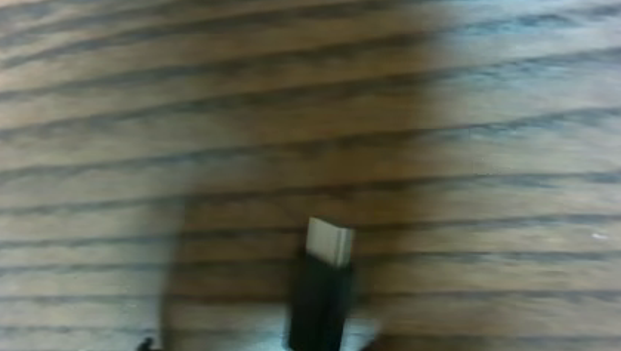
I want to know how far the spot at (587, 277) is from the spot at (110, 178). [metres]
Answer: 0.090 meters
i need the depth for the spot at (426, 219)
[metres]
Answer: 0.088 meters
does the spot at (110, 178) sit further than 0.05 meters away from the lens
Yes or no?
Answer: yes
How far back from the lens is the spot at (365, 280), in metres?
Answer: 0.092 meters
